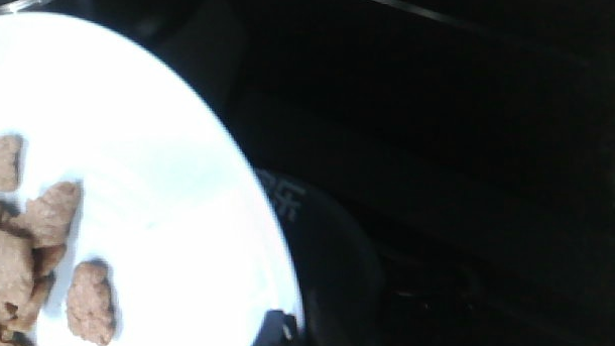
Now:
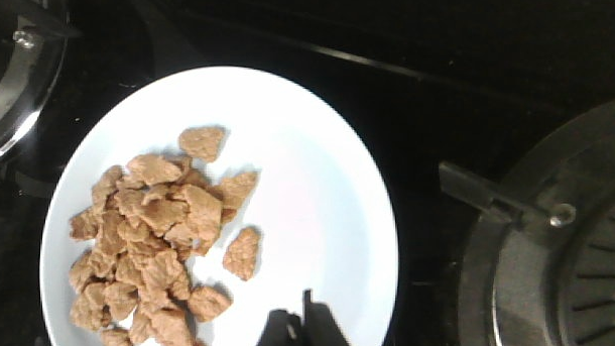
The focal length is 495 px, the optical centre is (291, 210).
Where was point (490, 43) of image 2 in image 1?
out of view
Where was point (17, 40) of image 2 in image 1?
out of view
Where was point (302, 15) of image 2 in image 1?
out of view
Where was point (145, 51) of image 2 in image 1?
out of view
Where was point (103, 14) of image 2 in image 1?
out of view
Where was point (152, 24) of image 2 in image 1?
out of view
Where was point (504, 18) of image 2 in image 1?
out of view
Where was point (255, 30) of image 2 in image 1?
out of view
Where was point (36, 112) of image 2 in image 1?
out of view
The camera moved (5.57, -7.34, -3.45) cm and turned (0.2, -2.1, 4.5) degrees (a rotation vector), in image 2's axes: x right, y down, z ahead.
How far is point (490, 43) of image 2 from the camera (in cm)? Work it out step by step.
Match in image 1: out of view, so can't triangulate
Estimated depth: about 22.6 cm
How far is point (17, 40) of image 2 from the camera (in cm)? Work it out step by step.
Match in image 1: out of view, so can't triangulate
Estimated depth: about 29.8 cm
